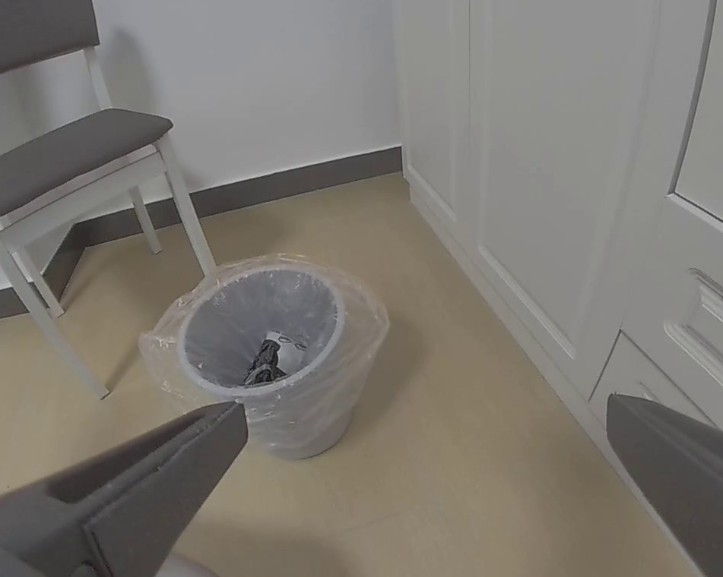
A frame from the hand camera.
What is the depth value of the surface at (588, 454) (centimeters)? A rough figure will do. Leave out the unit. 55
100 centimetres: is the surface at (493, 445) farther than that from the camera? No
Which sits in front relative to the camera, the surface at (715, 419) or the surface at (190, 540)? surface at (715, 419)
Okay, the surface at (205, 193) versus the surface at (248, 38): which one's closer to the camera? surface at (248, 38)
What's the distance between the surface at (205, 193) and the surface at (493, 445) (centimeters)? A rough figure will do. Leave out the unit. 106
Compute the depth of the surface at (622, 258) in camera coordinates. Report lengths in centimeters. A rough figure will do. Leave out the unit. 37
